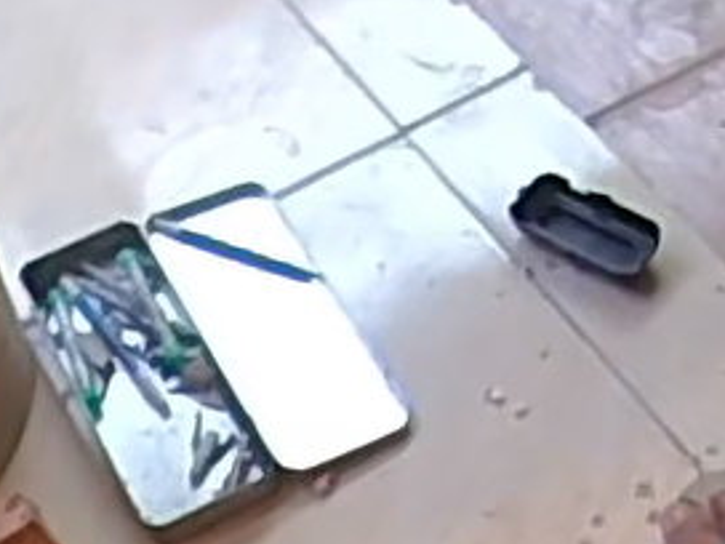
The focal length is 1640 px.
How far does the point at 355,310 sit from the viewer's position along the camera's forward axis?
1175mm

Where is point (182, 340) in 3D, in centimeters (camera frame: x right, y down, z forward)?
(-12.7, 4.8, 117.3)

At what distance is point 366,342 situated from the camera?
45.11 inches

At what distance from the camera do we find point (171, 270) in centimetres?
120.8

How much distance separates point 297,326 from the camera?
1.168 metres

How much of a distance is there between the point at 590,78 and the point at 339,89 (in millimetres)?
210

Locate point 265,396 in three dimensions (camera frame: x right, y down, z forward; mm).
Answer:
(-67, 86, 1142)

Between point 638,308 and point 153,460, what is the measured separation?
13.81 inches

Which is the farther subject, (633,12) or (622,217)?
(633,12)

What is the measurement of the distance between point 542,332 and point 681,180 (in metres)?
0.192

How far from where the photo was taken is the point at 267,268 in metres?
1.202

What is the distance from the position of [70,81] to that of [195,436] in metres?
0.385

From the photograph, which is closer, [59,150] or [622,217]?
[622,217]

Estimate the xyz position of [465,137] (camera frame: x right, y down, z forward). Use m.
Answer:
(0.079, -0.102, 1.259)

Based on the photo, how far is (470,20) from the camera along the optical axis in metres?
1.361

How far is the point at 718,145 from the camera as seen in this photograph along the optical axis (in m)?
1.295

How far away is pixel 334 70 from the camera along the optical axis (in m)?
1.341

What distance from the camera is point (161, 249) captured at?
122.3 centimetres

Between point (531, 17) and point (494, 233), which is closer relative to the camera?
point (494, 233)

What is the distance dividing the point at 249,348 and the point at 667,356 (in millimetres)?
293

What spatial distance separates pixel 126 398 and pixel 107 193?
8.03 inches
